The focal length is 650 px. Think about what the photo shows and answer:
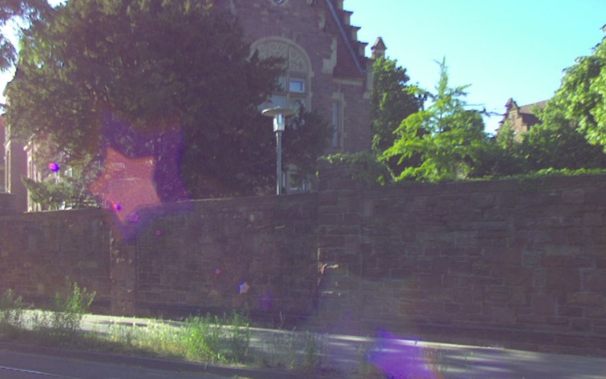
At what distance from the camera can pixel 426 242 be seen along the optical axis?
10179 mm

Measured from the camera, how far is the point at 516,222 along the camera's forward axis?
964cm

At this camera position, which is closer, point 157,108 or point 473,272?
point 473,272

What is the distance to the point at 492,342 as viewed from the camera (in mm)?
9528

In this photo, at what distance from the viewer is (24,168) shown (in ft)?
210

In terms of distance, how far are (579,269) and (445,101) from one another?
37.8 metres

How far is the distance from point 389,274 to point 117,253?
5.71m

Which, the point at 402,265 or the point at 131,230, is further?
the point at 131,230

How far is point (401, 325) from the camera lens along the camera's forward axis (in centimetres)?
1013

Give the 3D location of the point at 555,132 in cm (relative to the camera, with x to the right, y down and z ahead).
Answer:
(2542, -544, 7392)

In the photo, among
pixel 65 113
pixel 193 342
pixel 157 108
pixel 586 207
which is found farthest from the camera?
pixel 65 113

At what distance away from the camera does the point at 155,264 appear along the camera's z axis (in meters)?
12.6

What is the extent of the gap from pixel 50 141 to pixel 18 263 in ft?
27.1

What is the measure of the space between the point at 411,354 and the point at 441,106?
38.0 m

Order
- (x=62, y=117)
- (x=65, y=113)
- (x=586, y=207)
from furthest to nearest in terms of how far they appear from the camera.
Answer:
1. (x=65, y=113)
2. (x=62, y=117)
3. (x=586, y=207)

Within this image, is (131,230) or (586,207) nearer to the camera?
(586,207)

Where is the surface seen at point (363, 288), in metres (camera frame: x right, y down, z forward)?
(0.92, 1.53, 10.56)

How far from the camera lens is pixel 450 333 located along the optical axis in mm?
9796

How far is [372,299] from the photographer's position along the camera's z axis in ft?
34.4

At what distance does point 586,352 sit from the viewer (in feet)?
29.5

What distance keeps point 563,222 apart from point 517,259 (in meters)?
0.74

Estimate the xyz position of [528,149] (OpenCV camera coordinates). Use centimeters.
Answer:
(2355, -400, 7591)

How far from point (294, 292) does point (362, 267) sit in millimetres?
1286
